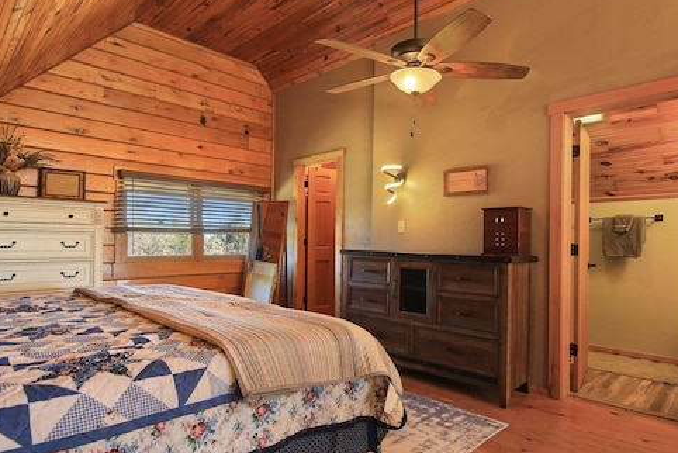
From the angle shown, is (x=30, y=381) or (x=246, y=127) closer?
(x=30, y=381)

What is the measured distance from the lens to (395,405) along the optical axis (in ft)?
5.49

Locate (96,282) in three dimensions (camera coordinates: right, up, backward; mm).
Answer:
(-1917, -444, -3514)

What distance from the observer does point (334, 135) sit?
4.78 meters

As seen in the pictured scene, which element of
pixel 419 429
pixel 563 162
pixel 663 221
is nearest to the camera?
pixel 419 429

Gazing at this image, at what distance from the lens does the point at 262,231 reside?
5.16m

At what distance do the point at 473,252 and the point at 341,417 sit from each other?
229 centimetres

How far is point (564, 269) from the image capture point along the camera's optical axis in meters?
3.04

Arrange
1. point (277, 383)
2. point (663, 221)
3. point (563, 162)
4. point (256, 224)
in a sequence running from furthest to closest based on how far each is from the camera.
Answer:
point (256, 224), point (663, 221), point (563, 162), point (277, 383)

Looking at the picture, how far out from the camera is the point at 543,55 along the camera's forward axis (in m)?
3.17

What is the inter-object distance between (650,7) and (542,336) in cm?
227

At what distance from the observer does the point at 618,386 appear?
331 centimetres

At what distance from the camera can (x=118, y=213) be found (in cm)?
424

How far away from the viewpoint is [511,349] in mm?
2923

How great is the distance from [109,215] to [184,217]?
28.8 inches

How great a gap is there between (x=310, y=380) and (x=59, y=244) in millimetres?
2841

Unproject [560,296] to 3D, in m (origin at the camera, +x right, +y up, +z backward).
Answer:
(1.56, -0.49, -3.02)

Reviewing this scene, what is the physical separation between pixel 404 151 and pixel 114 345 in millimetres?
3127

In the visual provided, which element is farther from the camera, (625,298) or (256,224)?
(256,224)

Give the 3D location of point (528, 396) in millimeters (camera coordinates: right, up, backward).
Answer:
(1377, -1235, -3102)

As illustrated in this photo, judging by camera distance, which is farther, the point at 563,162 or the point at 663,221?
the point at 663,221

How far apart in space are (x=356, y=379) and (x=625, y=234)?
3913 millimetres

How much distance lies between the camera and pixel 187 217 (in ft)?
15.5
